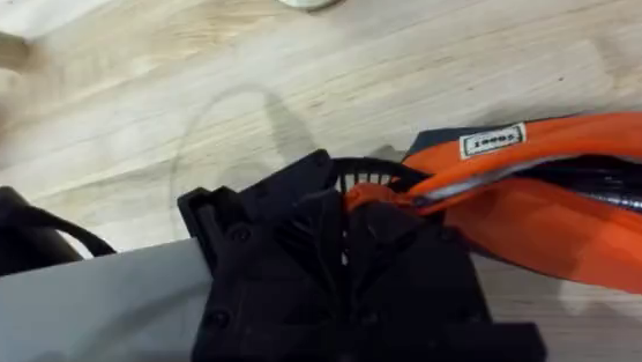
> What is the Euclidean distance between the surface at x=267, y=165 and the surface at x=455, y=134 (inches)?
6.4 in.
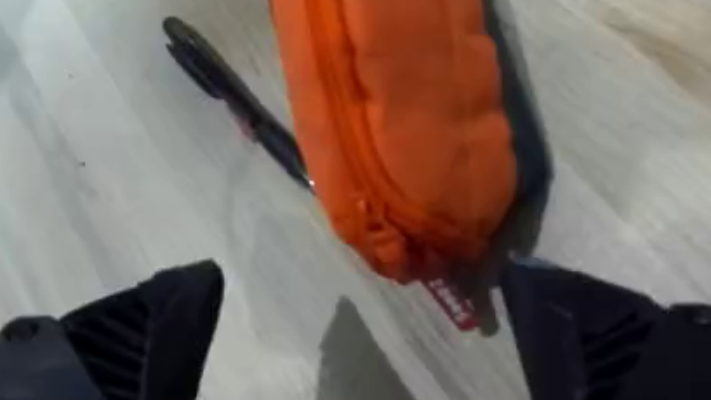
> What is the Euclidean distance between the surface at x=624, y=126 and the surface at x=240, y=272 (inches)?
6.8 in.
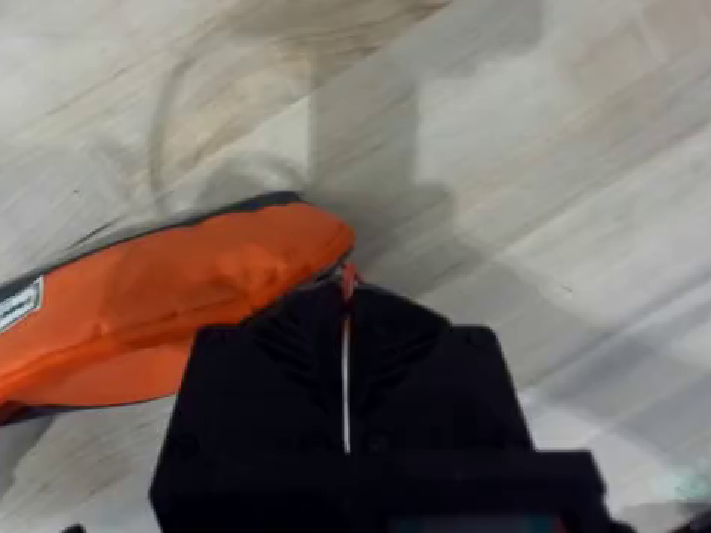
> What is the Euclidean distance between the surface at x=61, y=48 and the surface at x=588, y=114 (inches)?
11.5 in.
